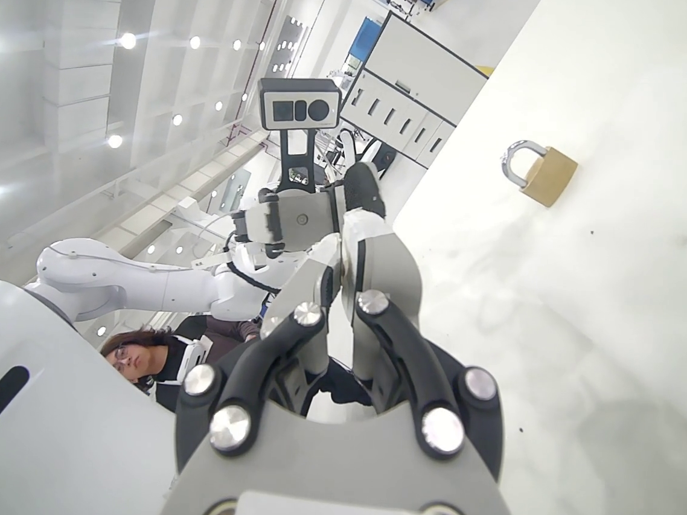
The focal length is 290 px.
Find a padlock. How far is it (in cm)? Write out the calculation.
Location: (551, 172)
Edges: (522, 191), (549, 147)
Apparent size = sqrt((549 - 522)^2 + (191 - 147)^2) = 52 px
Actual size ≈ 4.3 cm
Distance = focal length * actual size / apparent size = 290 * 4.3 / 52 = 24.0 cm
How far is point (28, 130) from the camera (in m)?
2.515
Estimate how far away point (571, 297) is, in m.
0.202
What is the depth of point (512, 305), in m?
0.248
